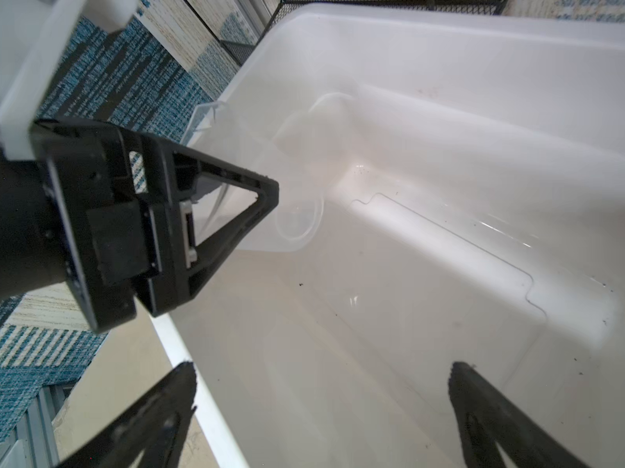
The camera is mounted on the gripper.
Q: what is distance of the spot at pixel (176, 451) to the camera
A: 3.4 in
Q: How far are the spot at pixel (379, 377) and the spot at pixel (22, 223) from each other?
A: 10.3 in
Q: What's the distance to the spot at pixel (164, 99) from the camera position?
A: 17.5 in
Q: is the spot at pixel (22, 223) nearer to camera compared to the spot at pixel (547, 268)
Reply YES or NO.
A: YES
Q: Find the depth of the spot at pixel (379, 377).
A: 9.9 in
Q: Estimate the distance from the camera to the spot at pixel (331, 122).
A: 11.2 in
